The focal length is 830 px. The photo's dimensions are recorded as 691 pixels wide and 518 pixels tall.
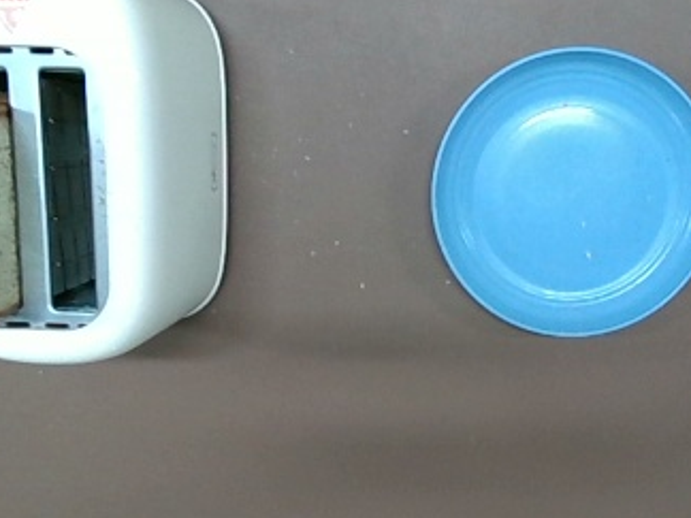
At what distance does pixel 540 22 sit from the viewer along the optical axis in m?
0.568

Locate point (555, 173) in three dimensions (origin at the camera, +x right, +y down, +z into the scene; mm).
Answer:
(148, -60, 575)

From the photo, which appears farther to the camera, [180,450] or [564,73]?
[180,450]

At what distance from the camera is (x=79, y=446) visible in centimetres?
65.7

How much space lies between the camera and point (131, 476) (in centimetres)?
65.6

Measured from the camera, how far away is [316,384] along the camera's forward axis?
62.6 centimetres

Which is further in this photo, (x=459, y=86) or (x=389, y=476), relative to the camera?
(x=389, y=476)

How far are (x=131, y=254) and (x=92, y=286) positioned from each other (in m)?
0.064

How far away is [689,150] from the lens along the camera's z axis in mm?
553

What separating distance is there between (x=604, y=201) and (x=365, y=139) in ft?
0.574

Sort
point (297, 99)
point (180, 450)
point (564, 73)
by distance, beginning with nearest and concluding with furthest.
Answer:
point (564, 73) → point (297, 99) → point (180, 450)

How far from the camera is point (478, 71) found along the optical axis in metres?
0.578

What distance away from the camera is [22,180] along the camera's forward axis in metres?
0.460

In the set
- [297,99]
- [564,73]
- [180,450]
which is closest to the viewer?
[564,73]

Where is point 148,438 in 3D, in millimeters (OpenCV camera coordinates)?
(-151, 139, 649)

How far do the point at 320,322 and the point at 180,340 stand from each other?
4.24 inches

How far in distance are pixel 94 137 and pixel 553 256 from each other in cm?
31.6

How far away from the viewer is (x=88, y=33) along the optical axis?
44.3 cm

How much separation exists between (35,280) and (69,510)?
27.7cm

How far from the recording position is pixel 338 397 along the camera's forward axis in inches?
24.63

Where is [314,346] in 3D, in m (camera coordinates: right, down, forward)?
(-0.022, 0.066, 0.622)

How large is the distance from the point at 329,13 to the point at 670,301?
31.9cm

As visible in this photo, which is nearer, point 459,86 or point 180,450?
point 459,86
